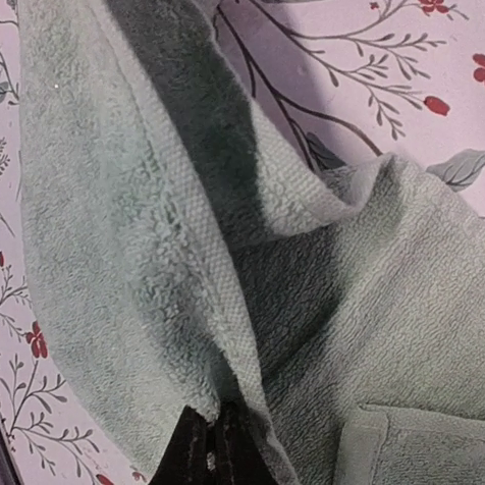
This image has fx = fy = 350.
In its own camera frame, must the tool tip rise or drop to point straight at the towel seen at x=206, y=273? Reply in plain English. To face the towel seen at x=206, y=273 head-on, the arm should shift in its camera frame up.
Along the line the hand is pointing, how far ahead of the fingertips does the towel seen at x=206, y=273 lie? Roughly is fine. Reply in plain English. The fingertips would come level with the towel seen at x=206, y=273 after a forward move of 1cm.
